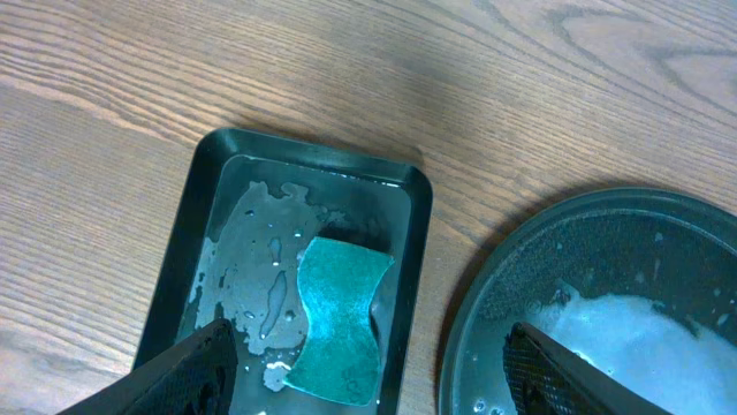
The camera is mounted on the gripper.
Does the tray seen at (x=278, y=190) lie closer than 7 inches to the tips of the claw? no
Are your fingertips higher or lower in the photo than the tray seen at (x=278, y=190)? lower
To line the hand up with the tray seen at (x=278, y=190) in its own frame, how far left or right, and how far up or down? left 3.2 inches, then down 2.2 inches
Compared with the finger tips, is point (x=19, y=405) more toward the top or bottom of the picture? bottom
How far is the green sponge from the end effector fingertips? 7.8 inches
